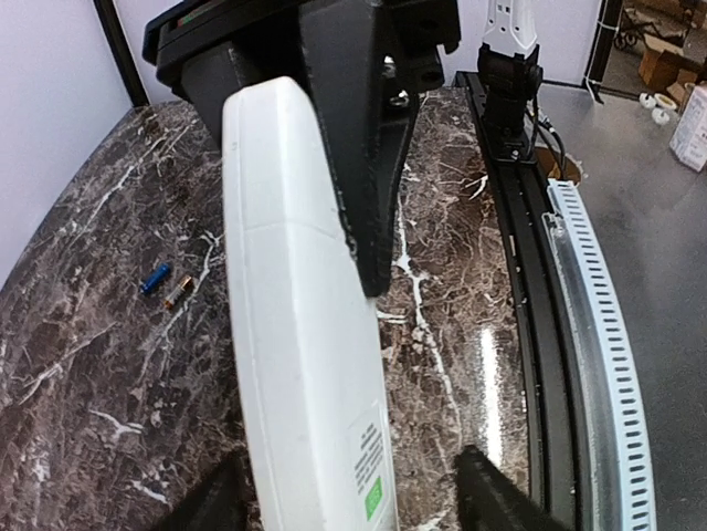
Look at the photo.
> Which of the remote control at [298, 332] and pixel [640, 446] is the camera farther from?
pixel [640, 446]
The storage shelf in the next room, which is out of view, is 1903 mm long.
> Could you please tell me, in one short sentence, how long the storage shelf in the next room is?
The storage shelf is 1903 mm long.
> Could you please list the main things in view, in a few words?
White handheld object, black gripper, two batteries, table, black rail, perforated white strip, cardboard boxes
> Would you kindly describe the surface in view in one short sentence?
It is a dark brown, marble-patterned surface with pale veins.
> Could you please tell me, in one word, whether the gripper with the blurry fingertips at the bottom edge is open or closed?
Open
